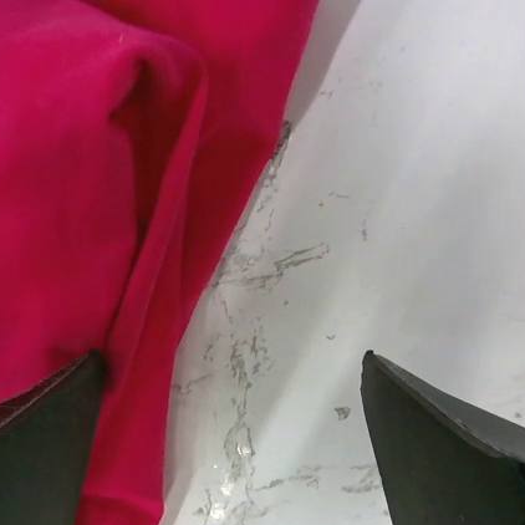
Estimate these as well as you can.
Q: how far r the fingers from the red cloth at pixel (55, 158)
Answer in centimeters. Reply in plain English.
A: The gap from the gripper tips to the red cloth at pixel (55, 158) is around 7.9 cm.
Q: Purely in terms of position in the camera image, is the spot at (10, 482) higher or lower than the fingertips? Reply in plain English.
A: The spot at (10, 482) is lower in the camera image.
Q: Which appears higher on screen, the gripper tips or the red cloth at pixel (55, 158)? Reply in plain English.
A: In the image, the red cloth at pixel (55, 158) appears higher than the gripper tips.
